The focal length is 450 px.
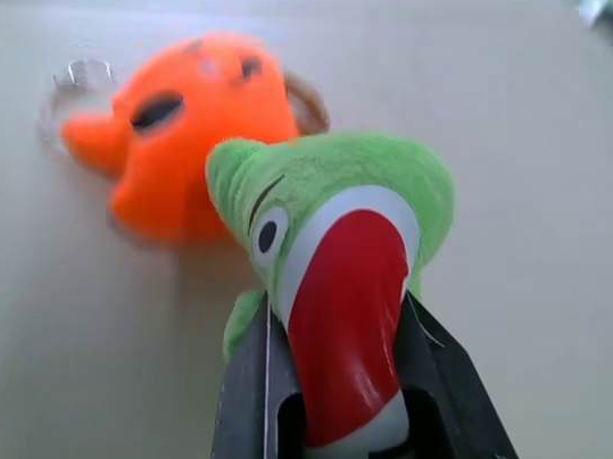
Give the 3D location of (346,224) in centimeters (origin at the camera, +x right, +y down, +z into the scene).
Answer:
(0.6, -0.1, 6.9)

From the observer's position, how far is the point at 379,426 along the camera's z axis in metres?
0.06

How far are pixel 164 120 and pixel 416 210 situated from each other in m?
0.11

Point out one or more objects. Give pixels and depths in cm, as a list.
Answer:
- green plush toy [345, 248]: 6.7 cm

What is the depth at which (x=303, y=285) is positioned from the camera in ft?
0.22

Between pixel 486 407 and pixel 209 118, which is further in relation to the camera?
pixel 209 118

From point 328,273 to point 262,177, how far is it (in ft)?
0.11

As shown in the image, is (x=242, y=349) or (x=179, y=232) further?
(x=179, y=232)

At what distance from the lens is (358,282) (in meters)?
0.07

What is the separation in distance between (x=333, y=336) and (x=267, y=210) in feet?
0.10

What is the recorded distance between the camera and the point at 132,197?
0.486ft

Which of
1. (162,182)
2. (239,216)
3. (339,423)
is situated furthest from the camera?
(162,182)

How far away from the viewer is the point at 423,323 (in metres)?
0.07

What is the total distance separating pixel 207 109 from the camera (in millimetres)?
155

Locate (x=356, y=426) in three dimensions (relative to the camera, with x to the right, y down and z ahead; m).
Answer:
(0.007, 0.026, 0.060)

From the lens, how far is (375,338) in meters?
0.06

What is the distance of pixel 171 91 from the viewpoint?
0.16m

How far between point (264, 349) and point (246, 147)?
0.201 ft
